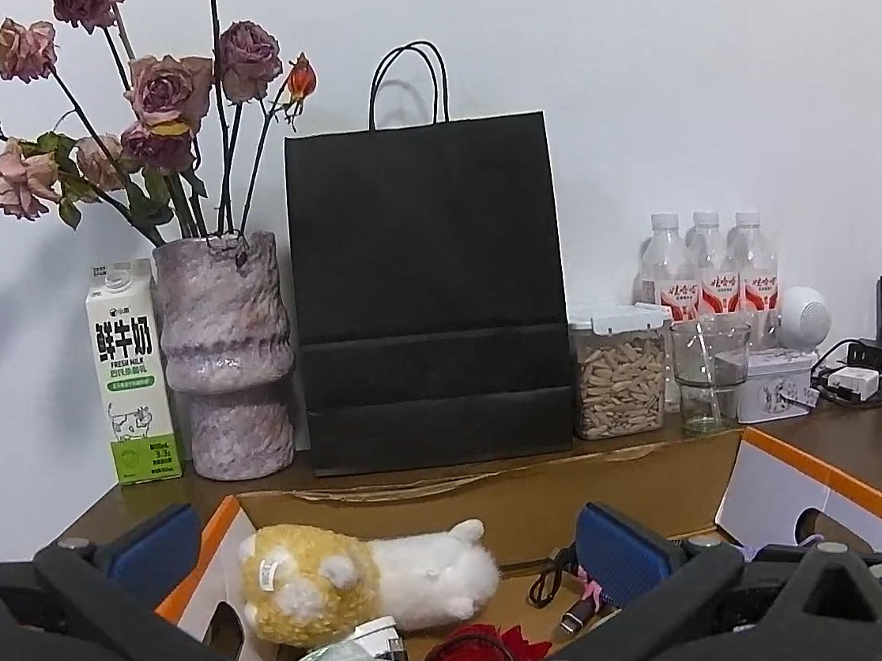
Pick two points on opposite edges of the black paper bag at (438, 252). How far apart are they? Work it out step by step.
Real size ≈ 25.1 cm
Opposite edges: (293, 267), (557, 240)
Size in pixels = √((557 - 293)² + (267 - 240)²) = 265 px
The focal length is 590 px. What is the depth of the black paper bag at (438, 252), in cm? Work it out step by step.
Depth = focal length × real size / size in pixels = 590 × 25.1 / 265 = 55.9 cm
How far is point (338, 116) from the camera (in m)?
0.63
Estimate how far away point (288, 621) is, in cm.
22.4
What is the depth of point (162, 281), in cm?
54.9
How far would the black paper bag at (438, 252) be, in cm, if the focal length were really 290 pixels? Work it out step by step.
Depth = focal length × real size / size in pixels = 290 × 25.1 / 265 = 27.5 cm
